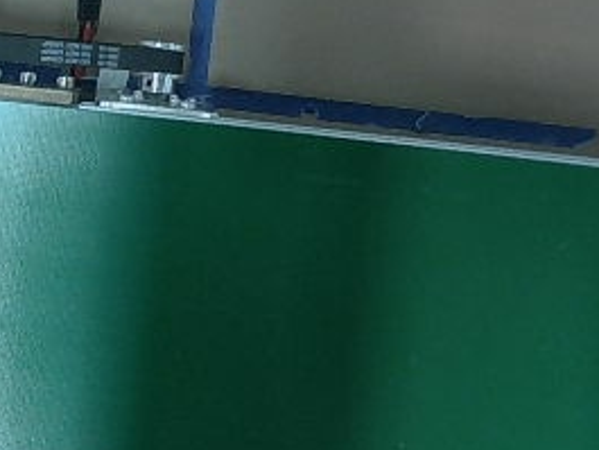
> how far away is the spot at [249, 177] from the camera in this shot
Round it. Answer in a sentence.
Along the camera's viewing axis, the spot at [249, 177] is 0.41 meters out.
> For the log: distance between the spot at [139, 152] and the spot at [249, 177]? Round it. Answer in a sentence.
The distance from the spot at [139, 152] to the spot at [249, 177] is 0.04 meters.
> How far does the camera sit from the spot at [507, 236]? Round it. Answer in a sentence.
The spot at [507, 236] has a depth from the camera of 0.43 meters.
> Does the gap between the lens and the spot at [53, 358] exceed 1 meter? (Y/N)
N
